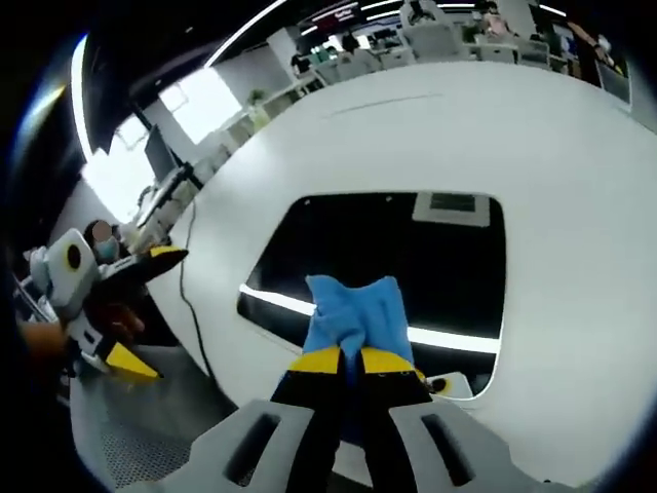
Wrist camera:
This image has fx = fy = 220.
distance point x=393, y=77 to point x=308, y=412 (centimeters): 87.9
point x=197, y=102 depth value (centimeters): 319.3
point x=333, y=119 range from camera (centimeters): 45.1
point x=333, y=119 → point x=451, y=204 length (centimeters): 41.0
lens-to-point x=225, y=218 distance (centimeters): 36.0
